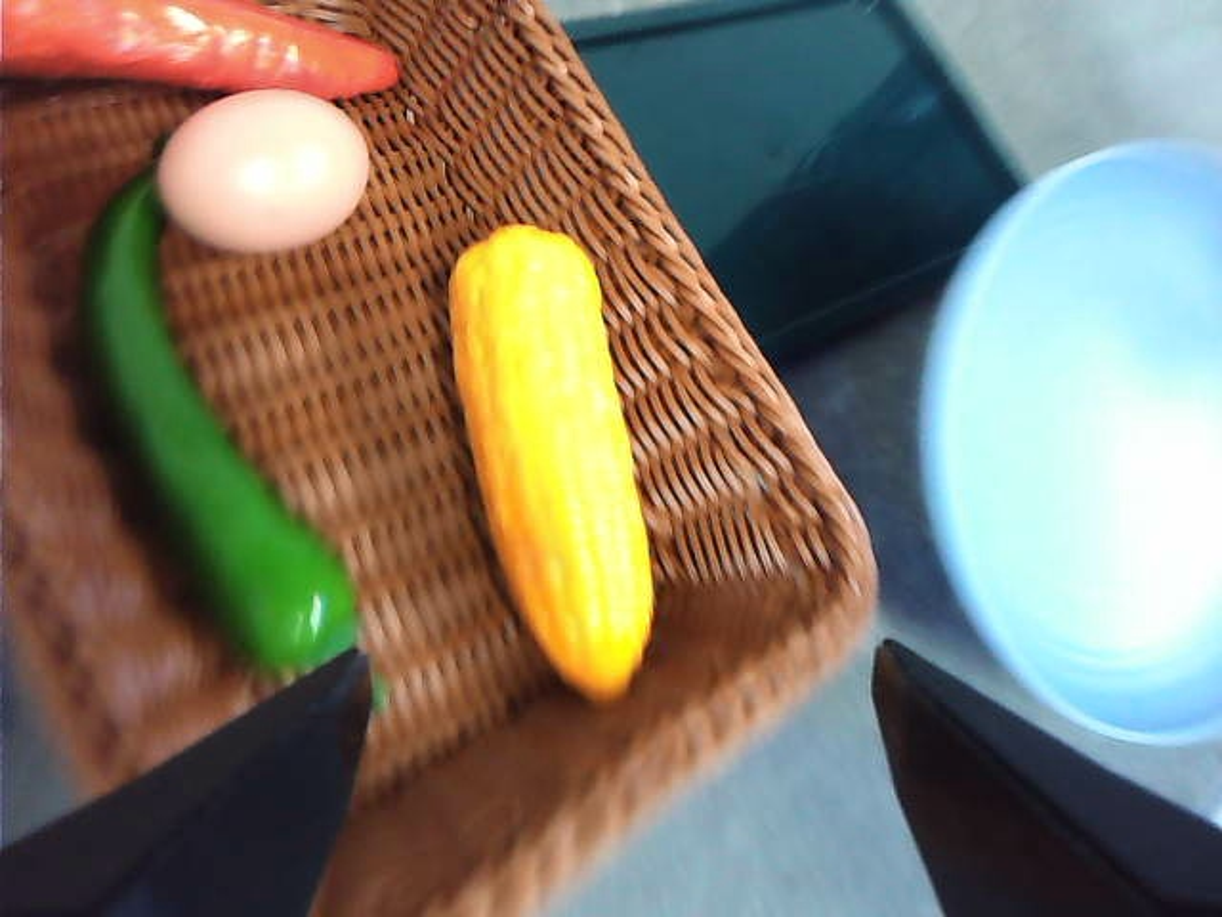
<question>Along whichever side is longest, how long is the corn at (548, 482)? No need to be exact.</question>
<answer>0.14m</answer>
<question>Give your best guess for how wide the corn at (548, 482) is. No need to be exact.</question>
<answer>0.04m</answer>
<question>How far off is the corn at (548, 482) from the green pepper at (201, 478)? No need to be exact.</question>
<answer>0.09m</answer>
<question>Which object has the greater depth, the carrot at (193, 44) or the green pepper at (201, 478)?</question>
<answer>the carrot</answer>
